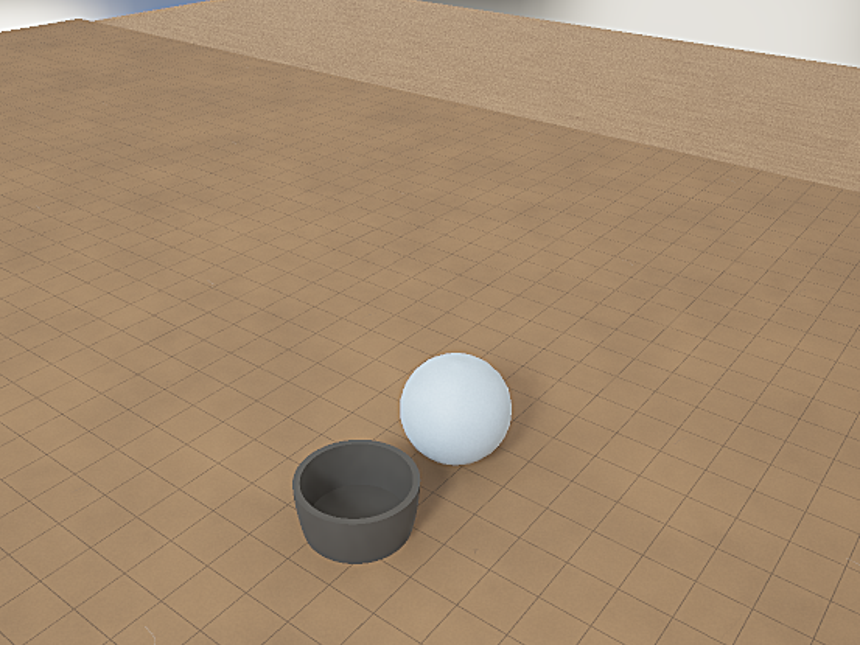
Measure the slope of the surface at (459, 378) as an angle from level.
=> 22°
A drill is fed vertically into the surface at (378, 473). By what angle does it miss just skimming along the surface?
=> 8°
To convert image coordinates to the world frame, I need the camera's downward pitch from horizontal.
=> 30°
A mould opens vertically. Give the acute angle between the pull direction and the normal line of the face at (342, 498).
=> 0°
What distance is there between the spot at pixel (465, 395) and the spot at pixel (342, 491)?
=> 5.8 centimeters
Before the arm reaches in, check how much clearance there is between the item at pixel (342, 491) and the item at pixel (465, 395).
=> 1.0 centimeters
